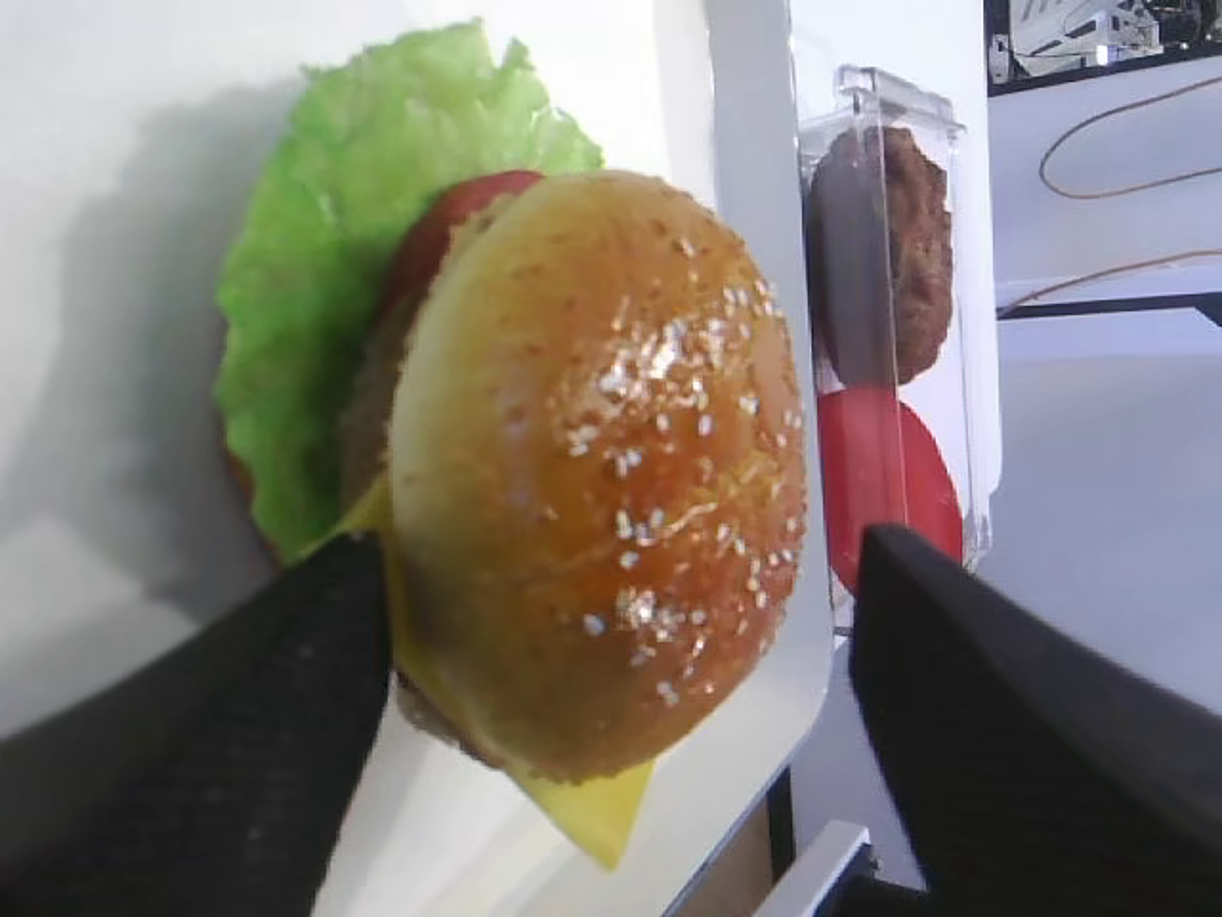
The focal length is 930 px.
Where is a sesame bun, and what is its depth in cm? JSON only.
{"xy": [600, 472], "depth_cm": 11.2}
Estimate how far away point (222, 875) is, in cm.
7.4
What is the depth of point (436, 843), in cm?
19.1
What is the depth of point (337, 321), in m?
0.135
